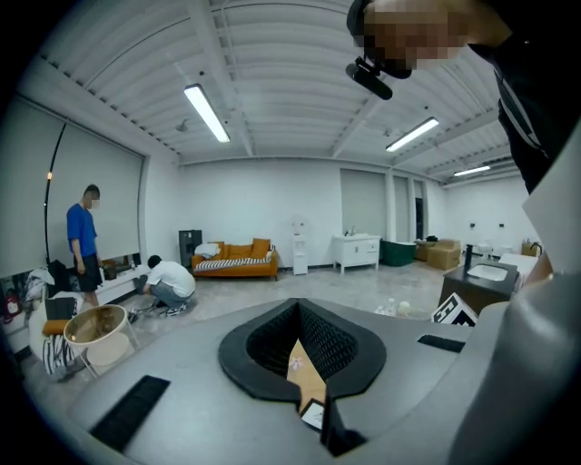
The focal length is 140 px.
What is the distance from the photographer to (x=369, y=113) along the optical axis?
147.1cm

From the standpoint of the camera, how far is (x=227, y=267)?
237.9 centimetres

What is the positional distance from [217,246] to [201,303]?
1.396 m

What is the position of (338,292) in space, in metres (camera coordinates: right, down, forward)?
(0.684, 0.972, 2.035)

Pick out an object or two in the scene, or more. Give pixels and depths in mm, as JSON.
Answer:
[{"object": "orange sofa", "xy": [231, 257], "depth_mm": 2740}]

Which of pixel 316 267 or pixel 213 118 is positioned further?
pixel 316 267

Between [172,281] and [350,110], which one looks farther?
[350,110]

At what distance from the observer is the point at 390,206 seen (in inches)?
134.28

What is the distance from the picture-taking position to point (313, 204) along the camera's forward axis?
3.158 meters

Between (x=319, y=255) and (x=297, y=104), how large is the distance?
300.0cm

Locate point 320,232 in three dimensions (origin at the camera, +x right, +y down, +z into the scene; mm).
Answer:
(609, 1, 3211)

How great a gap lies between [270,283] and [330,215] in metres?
2.031

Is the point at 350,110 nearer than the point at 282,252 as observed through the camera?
Yes

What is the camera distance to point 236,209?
298.6cm

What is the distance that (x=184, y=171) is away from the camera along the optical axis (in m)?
2.776

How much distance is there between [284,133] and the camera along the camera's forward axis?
7.633ft

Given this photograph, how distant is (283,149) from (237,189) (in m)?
1.403

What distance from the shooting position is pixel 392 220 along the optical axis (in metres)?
3.432
